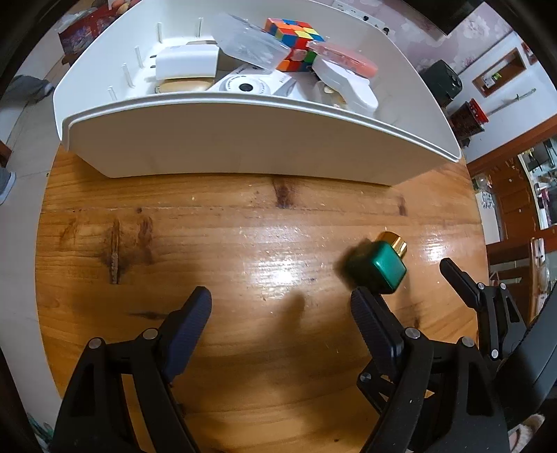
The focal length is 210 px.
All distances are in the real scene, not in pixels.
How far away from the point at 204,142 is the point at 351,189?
13.3 cm

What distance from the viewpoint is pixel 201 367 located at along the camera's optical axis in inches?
4.73

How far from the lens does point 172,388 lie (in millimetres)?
110

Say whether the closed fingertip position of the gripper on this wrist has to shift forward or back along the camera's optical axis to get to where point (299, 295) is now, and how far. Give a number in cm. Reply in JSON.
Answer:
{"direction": "forward", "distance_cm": 2.0}

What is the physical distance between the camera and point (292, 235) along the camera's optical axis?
15.9cm

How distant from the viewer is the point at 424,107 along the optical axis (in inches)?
6.02

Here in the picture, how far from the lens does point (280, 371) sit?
5.30 inches

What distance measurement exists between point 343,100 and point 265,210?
12.9 cm

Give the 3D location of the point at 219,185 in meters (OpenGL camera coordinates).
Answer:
(-0.044, 0.035, -0.151)

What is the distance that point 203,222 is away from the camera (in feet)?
0.467

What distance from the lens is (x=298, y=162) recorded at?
142 mm

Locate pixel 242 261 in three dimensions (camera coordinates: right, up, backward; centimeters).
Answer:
(-2.6, -1.9, -14.5)

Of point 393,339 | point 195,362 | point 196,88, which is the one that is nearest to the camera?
point 393,339

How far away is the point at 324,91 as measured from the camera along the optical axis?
0.173m

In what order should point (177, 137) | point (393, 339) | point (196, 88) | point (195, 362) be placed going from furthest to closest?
1. point (196, 88)
2. point (195, 362)
3. point (177, 137)
4. point (393, 339)

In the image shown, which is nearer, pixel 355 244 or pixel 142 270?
pixel 142 270

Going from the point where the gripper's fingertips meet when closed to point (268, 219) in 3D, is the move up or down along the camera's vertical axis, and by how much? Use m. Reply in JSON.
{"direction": "up", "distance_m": 0.045}

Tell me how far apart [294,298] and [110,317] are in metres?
0.138

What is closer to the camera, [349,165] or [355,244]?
[349,165]

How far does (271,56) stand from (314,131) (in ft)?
0.379

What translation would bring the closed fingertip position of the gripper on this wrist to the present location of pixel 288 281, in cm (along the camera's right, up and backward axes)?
(0.7, 0.0, -2.0)

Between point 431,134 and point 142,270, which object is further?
point 431,134

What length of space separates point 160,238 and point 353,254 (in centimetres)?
14.8

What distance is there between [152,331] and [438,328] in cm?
28.4

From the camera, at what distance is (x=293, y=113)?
0.282 ft

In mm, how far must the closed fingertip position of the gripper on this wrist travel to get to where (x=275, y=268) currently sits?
22

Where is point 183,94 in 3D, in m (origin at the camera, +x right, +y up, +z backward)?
(-0.038, 0.056, -0.067)
